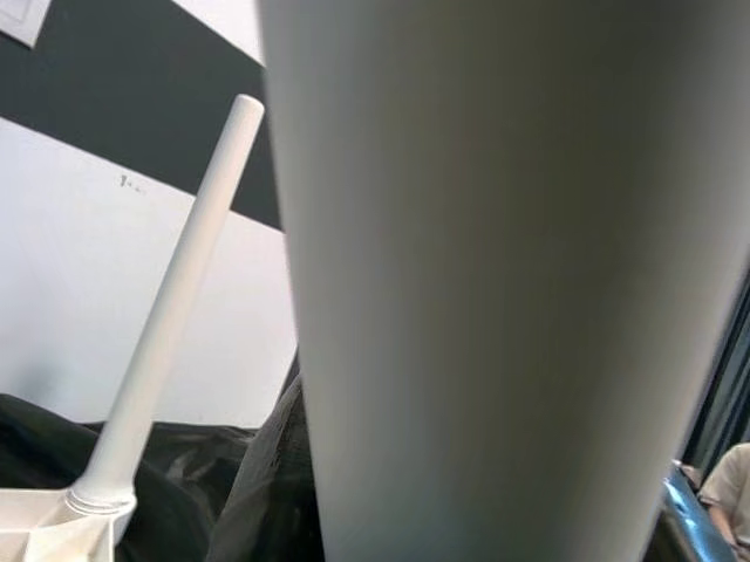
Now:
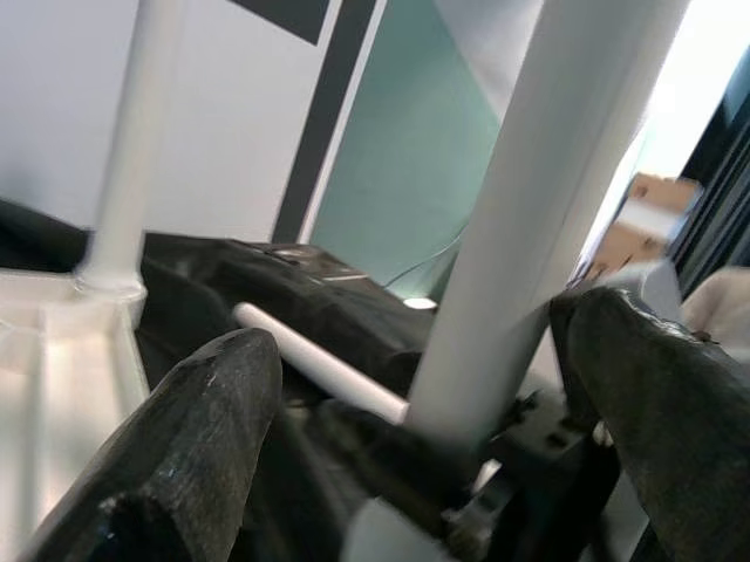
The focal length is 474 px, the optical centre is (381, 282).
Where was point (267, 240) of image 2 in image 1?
[266, 425]
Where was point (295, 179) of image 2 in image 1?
[297, 366]
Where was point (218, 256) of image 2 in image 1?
[215, 453]
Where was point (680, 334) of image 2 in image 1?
on the gripper
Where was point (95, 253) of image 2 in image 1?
[95, 468]
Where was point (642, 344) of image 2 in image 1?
on the gripper
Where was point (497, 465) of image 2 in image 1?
out of view
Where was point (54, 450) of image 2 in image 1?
out of view
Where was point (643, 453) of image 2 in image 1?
on the gripper
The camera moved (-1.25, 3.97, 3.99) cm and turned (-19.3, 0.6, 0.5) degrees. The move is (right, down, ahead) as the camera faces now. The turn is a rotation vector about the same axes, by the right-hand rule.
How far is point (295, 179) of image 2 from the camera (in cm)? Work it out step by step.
Match in image 1: (297, 366)
Lens distortion: small
With the camera's turn undone = (297, 366) rotated by (19.3, -0.6, -0.5) degrees = (292, 206)
Shift in y = 206 - 179 = 27 px
Pixels from centre = 206 - 282 = -76 px
Depth = (focal length · move down - pixels from centre · move ahead) / shift = (474 · 3.97 - (-76) · 3.99) / 27 = (1881.78 - (-303.24)) / 27 = 2185.02 / 27 = 80.9 cm
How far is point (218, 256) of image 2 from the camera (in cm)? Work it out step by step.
Match in image 1: (215, 453)
Lens distortion: small
With the camera's turn undone = (215, 453) rotated by (19.3, -0.6, -0.5) degrees = (220, 288)
Shift in y = 288 - 256 = 32 px
Pixels from centre = 288 - 282 = 6 px
Depth = (focal length · move down - pixels from centre · move ahead) / shift = (474 · 3.97 - 6 · 3.99) / 32 = (1881.78 - 23.94) / 32 = 1857.84 / 32 = 58.1 cm
